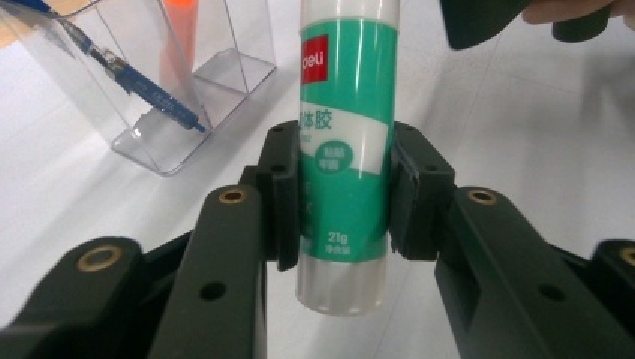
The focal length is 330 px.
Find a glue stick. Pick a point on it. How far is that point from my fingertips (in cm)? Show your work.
Where the fingertips would meet: at (331, 165), depth ≈ 10.8 cm
Glue stick: at (346, 26), depth ≈ 8.8 cm
Ahead = object depth - fingertip depth = 8.8 - 10.8 = -2.0 cm
Right of the fingertips ≈ 0.3 cm
Down from the fingertips ≈ -3.7 cm
Total distance = √(ahead² + right² + down²) = √((-2.0)² + 0.3² + (-3.7)²) = 4.2 cm
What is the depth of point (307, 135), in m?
0.10
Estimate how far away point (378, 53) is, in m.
0.09
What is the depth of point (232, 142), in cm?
21.6
